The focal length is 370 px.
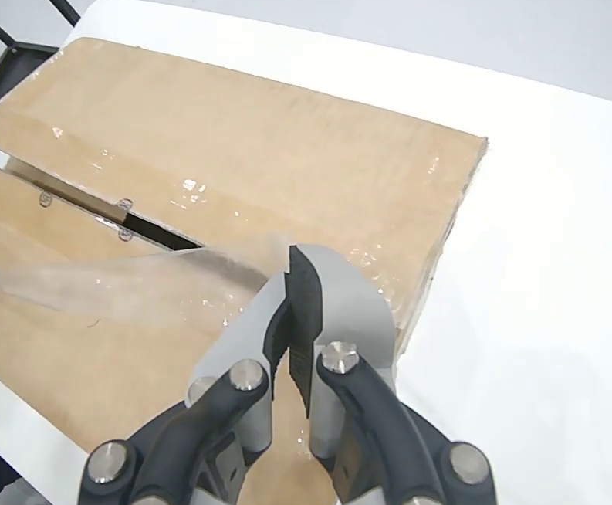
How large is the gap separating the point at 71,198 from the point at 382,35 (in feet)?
3.902

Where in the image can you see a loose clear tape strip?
(76,286)

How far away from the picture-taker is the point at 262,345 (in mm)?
94

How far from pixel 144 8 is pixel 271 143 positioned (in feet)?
1.596

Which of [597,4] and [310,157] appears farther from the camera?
[597,4]

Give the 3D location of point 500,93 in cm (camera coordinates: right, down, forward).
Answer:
(19.4, -15.7, 36.2)

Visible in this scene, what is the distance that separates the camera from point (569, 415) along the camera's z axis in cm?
28.5

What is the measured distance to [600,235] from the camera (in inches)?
12.23

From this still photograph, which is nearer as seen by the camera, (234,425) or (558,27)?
(234,425)

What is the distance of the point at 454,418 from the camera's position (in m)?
0.303

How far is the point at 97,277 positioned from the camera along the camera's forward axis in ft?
0.687

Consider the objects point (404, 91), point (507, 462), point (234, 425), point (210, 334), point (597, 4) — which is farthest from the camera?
point (597, 4)

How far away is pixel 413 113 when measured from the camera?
37.9 centimetres

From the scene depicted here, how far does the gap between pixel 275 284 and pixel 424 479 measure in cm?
6.6

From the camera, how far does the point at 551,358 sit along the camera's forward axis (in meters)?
0.298

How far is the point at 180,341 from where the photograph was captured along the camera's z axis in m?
0.190

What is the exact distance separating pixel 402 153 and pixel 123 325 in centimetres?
17.4

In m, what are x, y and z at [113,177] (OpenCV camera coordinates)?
(-0.112, -0.042, 0.214)
